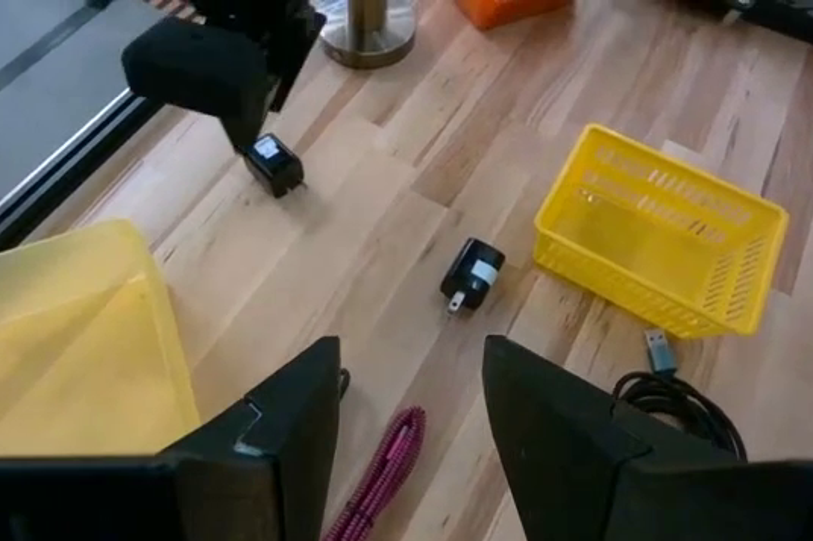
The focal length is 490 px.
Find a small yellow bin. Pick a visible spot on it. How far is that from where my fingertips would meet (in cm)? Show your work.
Where the fingertips would meet: at (422, 363), depth: about 11.0 cm
Small yellow bin: at (662, 228), depth: about 41.2 cm
Forward = object depth - fingertip depth = 41.2 - 11.0 = 30.2 cm
Right of the fingertips: about 23.1 cm
Down from the fingertips: about -6.1 cm
Total distance = sqrt(forward^2 + right^2 + down^2) = sqrt(30.2^2 + 23.1^2 + (-6.1)^2) = 38.5 cm
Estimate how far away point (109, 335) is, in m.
0.358
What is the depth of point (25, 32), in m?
1.707
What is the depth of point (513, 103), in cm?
47.0
